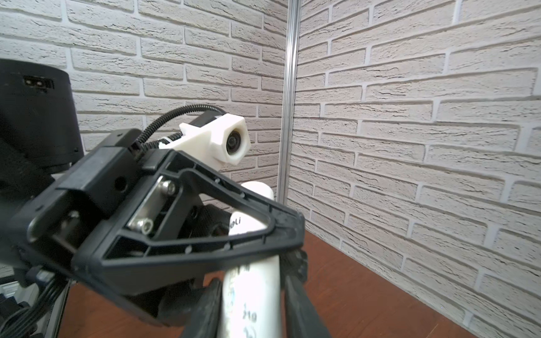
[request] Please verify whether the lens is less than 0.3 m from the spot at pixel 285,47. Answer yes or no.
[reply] No.
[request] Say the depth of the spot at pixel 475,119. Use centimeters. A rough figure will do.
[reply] 47 cm.
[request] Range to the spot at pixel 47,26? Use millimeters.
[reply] 419 mm.
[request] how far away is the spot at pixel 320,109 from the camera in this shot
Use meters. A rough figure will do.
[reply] 0.77 m.
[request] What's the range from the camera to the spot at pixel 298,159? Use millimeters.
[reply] 878 mm.
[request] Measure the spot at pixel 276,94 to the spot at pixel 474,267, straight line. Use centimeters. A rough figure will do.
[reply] 71 cm.
